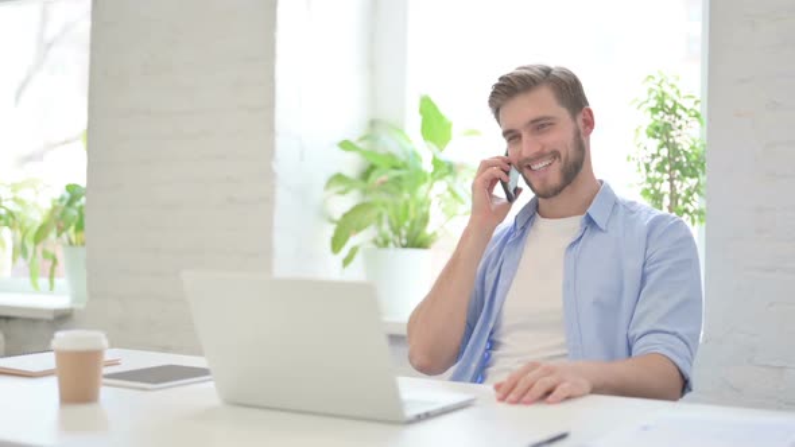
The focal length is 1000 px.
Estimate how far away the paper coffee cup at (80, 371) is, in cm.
148.2
